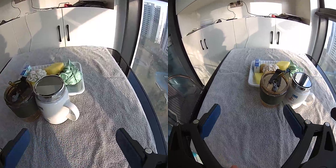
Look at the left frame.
[request] 3.9 cm wide hole, the white mug at 55,105 pass or not
[reply] no
[request] What depth would a depth sensor at the camera report for the crumpled green cloth at 71,75? Use a full sentence.
[reply] The scene depth at the crumpled green cloth at 71,75 is 34.9 cm.
[request] Please give distance of the crumpled green cloth at 71,75 from the white mug at 55,105. Use a full sentence.
[reply] The Euclidean distance from the crumpled green cloth at 71,75 to the white mug at 55,105 measures 15.5 cm.
